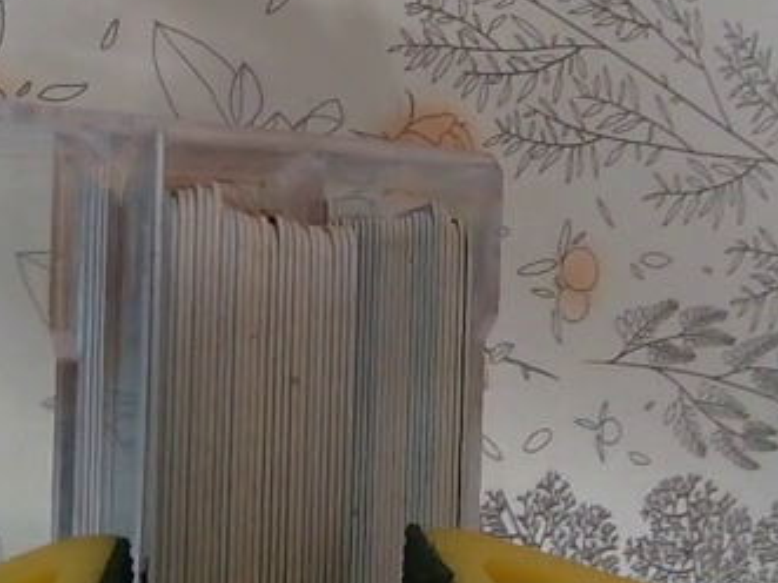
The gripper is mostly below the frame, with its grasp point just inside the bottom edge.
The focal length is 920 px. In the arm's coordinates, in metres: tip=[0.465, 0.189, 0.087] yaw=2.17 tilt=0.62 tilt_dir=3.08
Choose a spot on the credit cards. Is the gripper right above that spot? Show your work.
Credit cards: at (304, 414)
Where the gripper would land: (242, 553)
Error right in the image ≈ 0.008 m
Error up in the image ≈ 0.014 m
Image right, in the arm's axes = (cos(yaw), sin(yaw)) = (cos(2.17), sin(2.17)) = (-0.564, 0.826)
Image up, in the arm's axes = (-sin(yaw), cos(yaw)) = (-0.826, -0.564)
Move = error right × image right + error up × image up = 0.008 × (-0.564, 0.826) + 0.014 × (-0.826, -0.564) = (-0.016, -0.001) m
Goal = tip + move = (0.465, 0.189) + (-0.016, -0.001) = (0.449, 0.188) m
Distance to move = √((-0.016)² + (-0.001)²) = 0.016 m
Lined up (within 0.02 m)? 0.016 < 0.02, so yes
